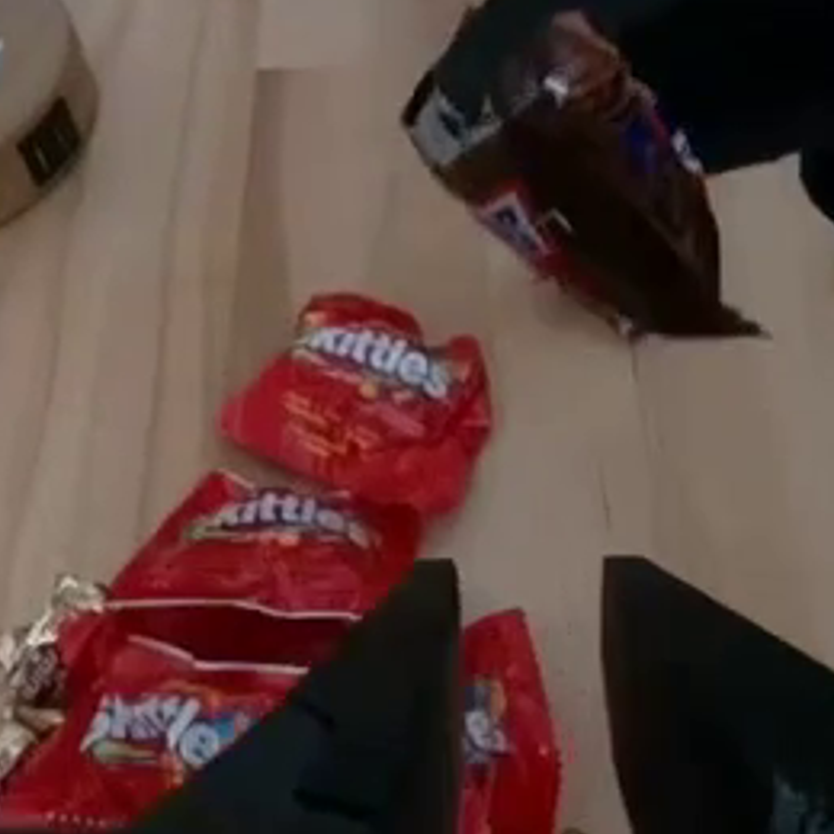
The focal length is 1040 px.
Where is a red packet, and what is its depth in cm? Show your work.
Location: (360, 412)
Edges: (274, 361), (482, 446)
Span in the image = sqrt((482 - 274)**2 + (446 - 361)**2) = 225 px
Physical span ~ 7.3 cm
Distance from the camera = focal length * physical span / span in the image = 1040 * 7.3 / 225 = 33.7 cm
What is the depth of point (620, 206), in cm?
10.5
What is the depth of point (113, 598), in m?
0.281
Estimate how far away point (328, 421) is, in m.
0.332
